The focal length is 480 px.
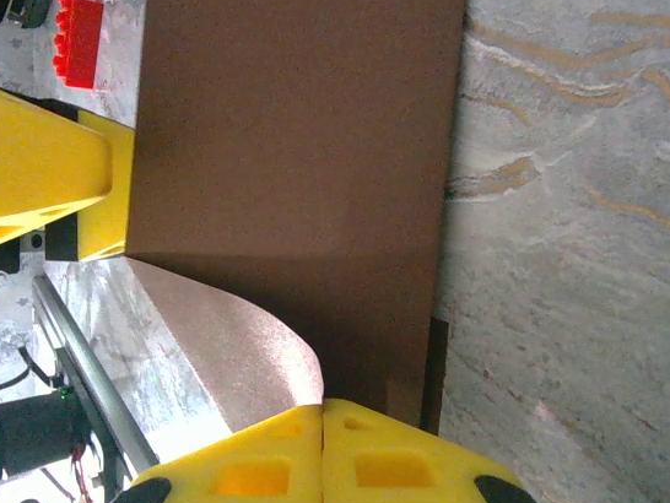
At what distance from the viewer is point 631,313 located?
3.36 inches

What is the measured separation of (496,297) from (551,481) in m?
0.038

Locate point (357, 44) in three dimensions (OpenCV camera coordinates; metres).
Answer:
(0.006, -0.052, 0.120)

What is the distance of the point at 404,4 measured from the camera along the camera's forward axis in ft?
0.373

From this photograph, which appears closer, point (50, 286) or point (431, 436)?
point (431, 436)

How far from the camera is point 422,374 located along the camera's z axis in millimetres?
120

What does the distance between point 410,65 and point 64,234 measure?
145 millimetres

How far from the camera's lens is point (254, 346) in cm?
12.8

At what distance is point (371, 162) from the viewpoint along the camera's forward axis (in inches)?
4.75

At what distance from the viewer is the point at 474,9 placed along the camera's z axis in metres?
0.105

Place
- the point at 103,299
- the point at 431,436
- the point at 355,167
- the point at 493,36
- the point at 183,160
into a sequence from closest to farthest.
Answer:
the point at 431,436 < the point at 493,36 < the point at 355,167 < the point at 183,160 < the point at 103,299

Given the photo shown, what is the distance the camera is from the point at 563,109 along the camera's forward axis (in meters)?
0.092

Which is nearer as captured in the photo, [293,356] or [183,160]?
[293,356]

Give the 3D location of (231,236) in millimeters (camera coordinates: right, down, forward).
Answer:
(-31, -5, 141)

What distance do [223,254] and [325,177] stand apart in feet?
0.131

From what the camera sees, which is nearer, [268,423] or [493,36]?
[268,423]

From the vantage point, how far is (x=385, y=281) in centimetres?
12.1

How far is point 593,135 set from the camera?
0.288ft

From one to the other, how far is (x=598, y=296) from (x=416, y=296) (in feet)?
0.133

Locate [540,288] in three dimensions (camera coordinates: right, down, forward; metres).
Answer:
(0.041, 0.008, 0.098)

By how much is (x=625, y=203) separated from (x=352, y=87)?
0.068m

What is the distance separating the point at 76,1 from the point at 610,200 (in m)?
0.358

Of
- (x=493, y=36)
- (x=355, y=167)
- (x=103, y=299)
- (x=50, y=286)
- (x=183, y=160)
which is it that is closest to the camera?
(x=493, y=36)
